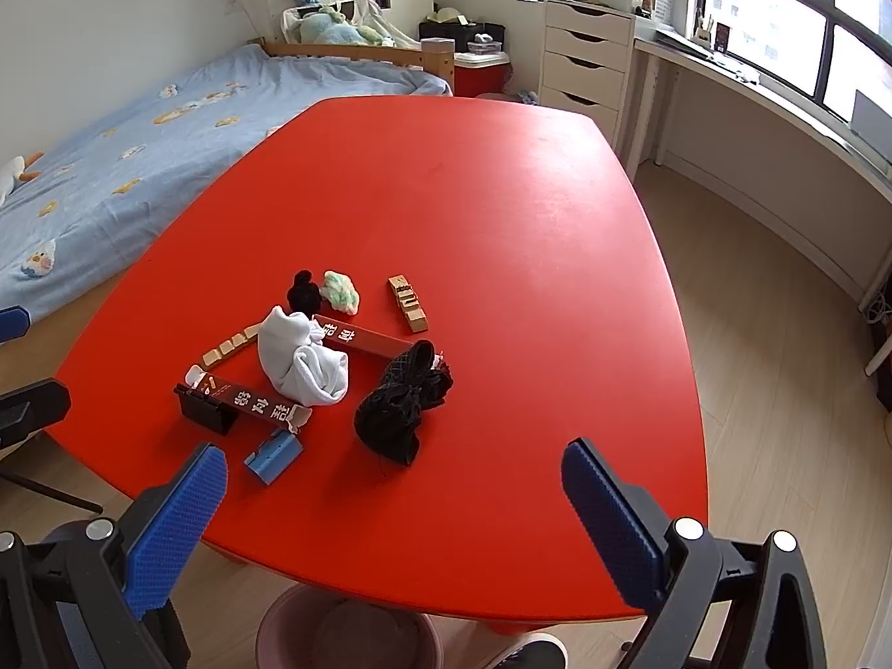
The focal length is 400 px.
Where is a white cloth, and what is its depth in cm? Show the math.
Location: (301, 360)
Opposite edges: (263, 322), (339, 401)
Size in the image = √((339 - 263)² + (401 - 322)²) = 110 px
Real size ≈ 6.5 cm
Depth = focal length · real size / size in the image = 400 · 6.5 / 110 = 23.6 cm
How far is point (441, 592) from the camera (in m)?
0.167
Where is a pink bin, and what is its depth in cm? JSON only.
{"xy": [350, 667], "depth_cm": 44.2}
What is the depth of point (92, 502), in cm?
63.5
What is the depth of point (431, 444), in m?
0.224
